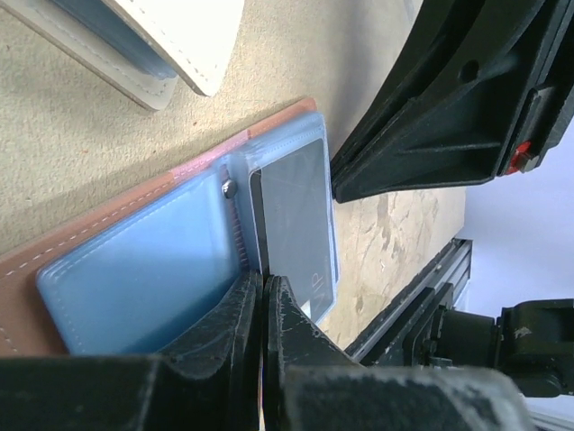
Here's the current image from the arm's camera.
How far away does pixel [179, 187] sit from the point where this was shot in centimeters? About 11.9 cm.
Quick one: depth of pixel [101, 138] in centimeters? About 10.4 cm.
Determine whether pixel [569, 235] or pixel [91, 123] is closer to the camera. Pixel [91, 123].
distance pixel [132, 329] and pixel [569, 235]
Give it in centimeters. About 70.0 cm.
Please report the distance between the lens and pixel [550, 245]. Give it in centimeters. About 62.6 cm.
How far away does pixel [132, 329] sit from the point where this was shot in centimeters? About 10.4 cm.
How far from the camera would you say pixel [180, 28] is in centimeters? About 8.7 cm.
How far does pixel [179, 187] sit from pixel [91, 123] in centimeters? About 3.0 cm.
